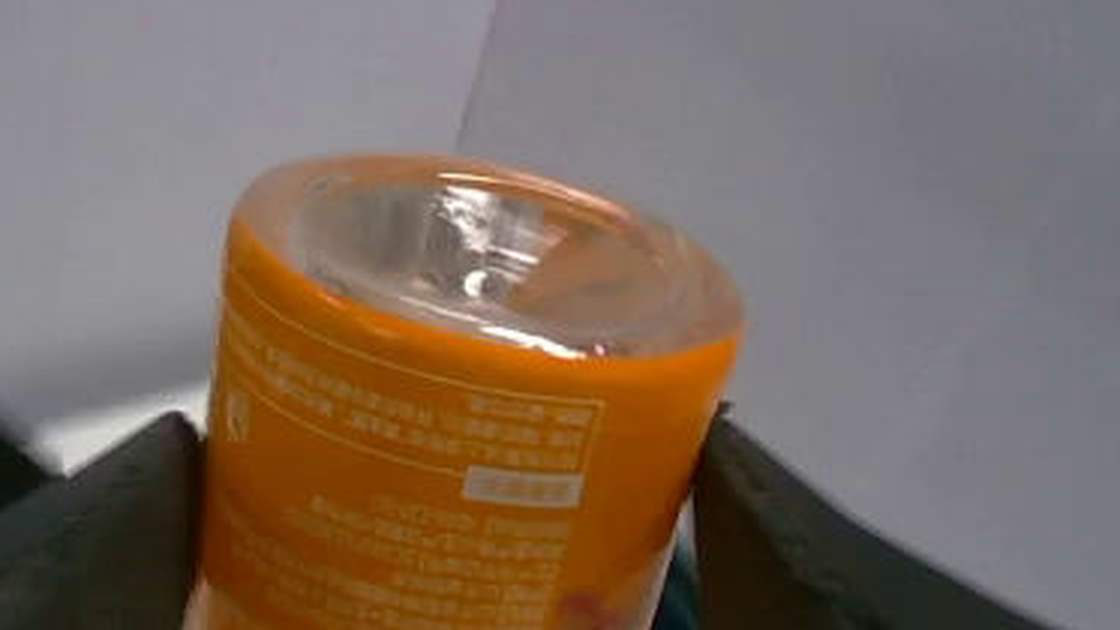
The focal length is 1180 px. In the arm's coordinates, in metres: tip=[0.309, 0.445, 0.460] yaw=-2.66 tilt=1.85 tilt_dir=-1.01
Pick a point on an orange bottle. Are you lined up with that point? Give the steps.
Orange bottle: pixel (451, 538)
Spot straight below the gripper: (446, 445)
Offset right in the picture: about -0.001 m
Offset up in the picture: about -0.028 m
Picture right, in the arm's axes = (cos(yaw), sin(yaw)) = (cos(-2.66), sin(-2.66)) = (-0.886, -0.463)
Picture up, in the arm's axes = (-sin(yaw), cos(yaw)) = (0.463, -0.886)
Move = offset right * picture right + offset up * picture up = -0.001 * (-0.886, -0.463) + (-0.028) * (0.463, -0.886) = (-0.012, 0.025) m
Target = tip + move = (0.309, 0.445) + (-0.012, 0.025) = (0.297, 0.470) m
Length of the move = sqrt((-0.012)^2 + 0.025^2) = 0.028 m
Lined up (within 0.02 m)? 0.028 >= 0.02, so no
